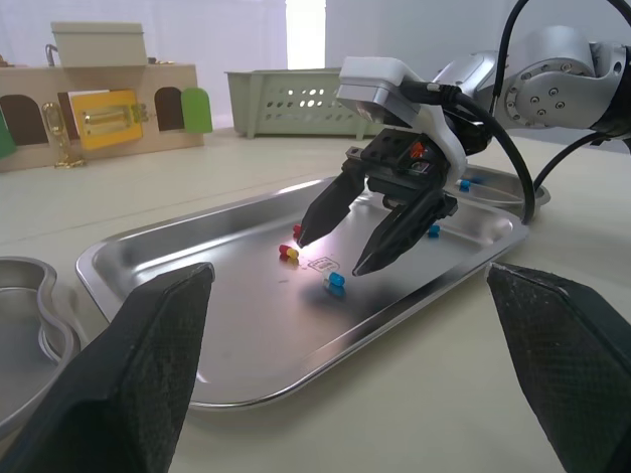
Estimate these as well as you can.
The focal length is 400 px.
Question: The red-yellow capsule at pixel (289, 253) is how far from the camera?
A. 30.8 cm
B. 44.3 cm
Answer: A.

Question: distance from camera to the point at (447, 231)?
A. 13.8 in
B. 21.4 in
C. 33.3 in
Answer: A.

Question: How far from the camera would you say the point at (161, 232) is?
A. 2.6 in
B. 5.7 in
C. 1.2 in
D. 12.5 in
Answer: D.

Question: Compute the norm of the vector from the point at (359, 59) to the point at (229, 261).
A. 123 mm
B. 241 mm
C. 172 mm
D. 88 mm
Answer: C.

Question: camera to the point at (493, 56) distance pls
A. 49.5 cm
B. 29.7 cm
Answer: B.

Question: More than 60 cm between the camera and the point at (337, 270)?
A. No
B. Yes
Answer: A.

